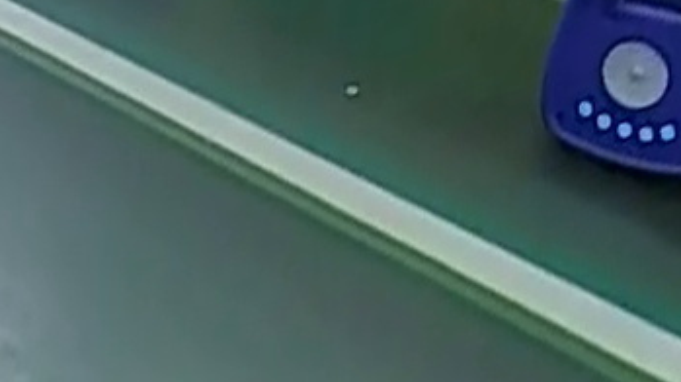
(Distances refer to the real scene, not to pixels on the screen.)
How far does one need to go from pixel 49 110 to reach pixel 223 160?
0.867ft

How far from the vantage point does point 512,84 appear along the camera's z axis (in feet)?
4.852

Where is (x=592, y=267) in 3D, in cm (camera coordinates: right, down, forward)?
(19.1, 5.8, 110.6)

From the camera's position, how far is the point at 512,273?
2.878 feet

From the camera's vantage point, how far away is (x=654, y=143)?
40.97 inches

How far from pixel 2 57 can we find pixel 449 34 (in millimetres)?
487

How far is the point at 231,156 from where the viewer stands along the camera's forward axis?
952mm

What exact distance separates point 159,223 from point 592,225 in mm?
343

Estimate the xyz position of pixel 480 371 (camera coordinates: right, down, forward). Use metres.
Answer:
(0.077, 0.100, 0.800)

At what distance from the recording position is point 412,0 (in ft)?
4.744

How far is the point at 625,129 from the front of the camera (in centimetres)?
103.5

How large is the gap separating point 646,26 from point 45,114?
0.484 meters

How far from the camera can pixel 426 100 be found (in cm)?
151.5

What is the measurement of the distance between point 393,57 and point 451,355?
2.432ft

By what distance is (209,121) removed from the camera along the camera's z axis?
99.1 cm

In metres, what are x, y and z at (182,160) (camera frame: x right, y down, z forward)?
(-0.113, -0.021, 1.009)

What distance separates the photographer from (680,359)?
2.781 feet
